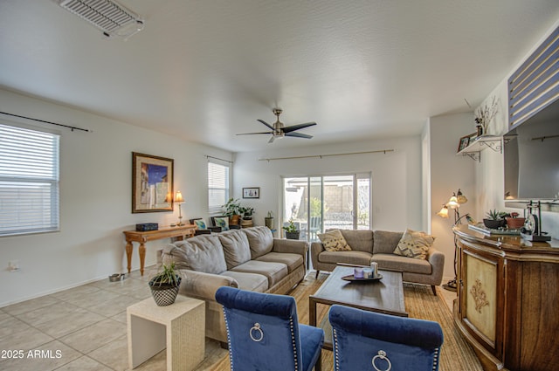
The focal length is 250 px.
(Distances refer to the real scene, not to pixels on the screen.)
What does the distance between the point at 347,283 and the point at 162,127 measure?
14.0 ft

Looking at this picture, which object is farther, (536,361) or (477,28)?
(477,28)

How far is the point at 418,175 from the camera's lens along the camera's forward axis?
5.44m

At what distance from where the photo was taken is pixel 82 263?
386 centimetres

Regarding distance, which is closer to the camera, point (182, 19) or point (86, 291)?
point (182, 19)

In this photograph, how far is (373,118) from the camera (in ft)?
14.0

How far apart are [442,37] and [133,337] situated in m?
3.48

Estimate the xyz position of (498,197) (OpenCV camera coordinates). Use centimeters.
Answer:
(266, 15, 304)

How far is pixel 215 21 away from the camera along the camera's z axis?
188 centimetres

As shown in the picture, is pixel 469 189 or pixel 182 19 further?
pixel 469 189

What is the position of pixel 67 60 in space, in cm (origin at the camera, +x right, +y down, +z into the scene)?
(-203, -120, 239)

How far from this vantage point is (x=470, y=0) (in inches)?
65.6

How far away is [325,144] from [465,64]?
13.0 feet

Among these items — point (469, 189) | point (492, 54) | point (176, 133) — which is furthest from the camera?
point (176, 133)

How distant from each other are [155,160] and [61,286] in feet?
8.28

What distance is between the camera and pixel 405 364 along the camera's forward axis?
42.4 inches

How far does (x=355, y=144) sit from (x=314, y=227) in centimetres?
237

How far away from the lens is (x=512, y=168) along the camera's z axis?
2.41 m

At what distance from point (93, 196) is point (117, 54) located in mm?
2699

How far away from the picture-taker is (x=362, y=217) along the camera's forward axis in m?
6.02

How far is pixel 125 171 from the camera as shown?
4508mm

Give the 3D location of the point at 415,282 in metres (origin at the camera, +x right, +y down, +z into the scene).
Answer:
(1.93, 1.38, 3.55)

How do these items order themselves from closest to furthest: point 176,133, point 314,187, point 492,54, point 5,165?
point 492,54, point 5,165, point 176,133, point 314,187
